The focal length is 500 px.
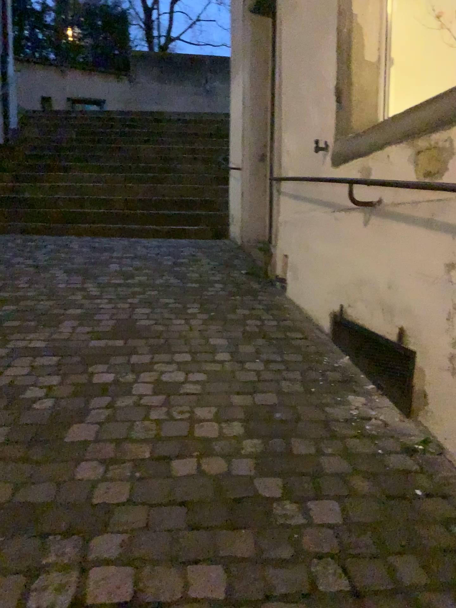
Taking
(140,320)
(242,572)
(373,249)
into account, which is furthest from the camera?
(140,320)

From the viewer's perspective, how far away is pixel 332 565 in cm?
113

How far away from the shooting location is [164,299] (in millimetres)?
3250

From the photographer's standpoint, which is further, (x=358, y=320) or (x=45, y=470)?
(x=358, y=320)

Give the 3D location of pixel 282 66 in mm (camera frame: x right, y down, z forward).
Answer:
(363, -1506, 3287)

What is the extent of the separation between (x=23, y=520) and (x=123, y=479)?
27cm

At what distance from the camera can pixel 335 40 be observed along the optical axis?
2.56 meters

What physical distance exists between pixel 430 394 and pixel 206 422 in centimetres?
77

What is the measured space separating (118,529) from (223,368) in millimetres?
1032

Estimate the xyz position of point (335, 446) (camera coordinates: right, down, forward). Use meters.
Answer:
(0.35, 0.48, 1.62)

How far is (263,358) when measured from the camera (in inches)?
91.2

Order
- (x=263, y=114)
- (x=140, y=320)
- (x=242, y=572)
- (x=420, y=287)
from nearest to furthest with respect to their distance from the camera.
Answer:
1. (x=242, y=572)
2. (x=420, y=287)
3. (x=140, y=320)
4. (x=263, y=114)

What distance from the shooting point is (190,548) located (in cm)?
117

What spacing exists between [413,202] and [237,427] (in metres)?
1.02

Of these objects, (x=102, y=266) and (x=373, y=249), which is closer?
(x=373, y=249)

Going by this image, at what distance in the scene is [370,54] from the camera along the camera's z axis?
97.6 inches

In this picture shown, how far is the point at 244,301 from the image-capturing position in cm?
326

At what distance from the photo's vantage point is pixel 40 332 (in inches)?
103

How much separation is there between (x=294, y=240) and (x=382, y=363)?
1.44 metres

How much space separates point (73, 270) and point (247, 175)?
77.9 inches

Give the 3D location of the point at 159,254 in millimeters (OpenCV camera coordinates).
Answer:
(-639, -406, 4738)

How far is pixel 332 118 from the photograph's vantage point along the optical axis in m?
2.77

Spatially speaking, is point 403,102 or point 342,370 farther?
point 403,102
